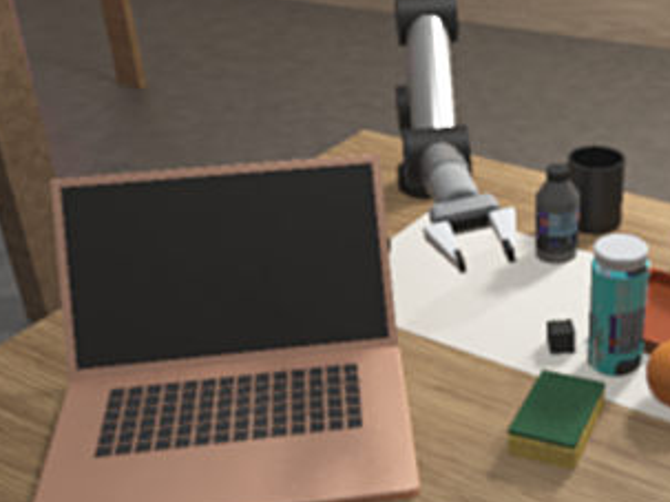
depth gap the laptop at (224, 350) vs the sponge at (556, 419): 17.7 cm
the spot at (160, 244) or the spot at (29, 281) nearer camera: The spot at (160, 244)
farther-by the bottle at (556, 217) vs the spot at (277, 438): 22.9 cm
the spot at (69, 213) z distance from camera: 120.4 cm
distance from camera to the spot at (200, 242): 119.8 cm
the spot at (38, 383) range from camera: 121.1 cm
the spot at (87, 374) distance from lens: 119.0 cm
